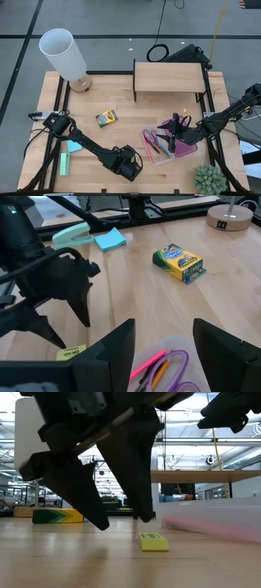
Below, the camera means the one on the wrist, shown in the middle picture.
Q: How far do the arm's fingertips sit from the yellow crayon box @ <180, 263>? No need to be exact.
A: Around 31 cm to the yellow crayon box @ <180, 263>.
